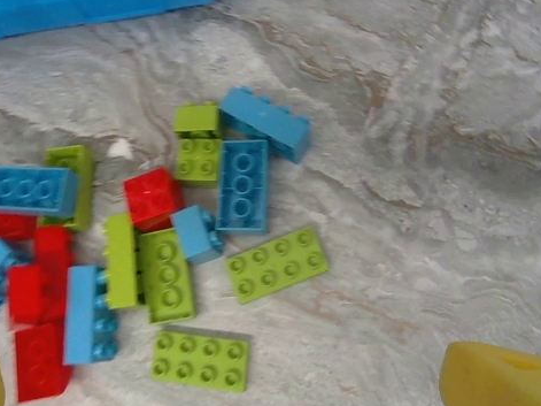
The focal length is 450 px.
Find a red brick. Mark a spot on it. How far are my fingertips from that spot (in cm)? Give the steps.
Where the fingertips would meet: at (221, 368), depth: about 9.3 cm
Red brick: at (152, 198), depth: about 30.2 cm
Ahead = object depth - fingertip depth = 30.2 - 9.3 = 20.9 cm
Right of the fingertips: about -4.4 cm
Down from the fingertips: about -3.5 cm
Distance = sqrt(ahead^2 + right^2 + down^2) = sqrt(20.9^2 + (-4.4)^2 + (-3.5)^2) = 21.6 cm
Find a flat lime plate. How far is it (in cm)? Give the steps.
Pixel: (200, 359)
Edge pixels: (154, 355), (246, 367)
Apparent span = sqrt((246 - 154)^2 + (367 - 355)^2) = 93 px
True span: about 6.2 cm
Distance = focal length * true span / apparent span = 450 * 6.2 / 93 = 30.0 cm
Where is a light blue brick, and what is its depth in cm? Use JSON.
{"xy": [244, 184], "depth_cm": 31.4}
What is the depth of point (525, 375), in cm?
7.4
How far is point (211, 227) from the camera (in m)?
0.311
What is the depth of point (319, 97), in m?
0.334
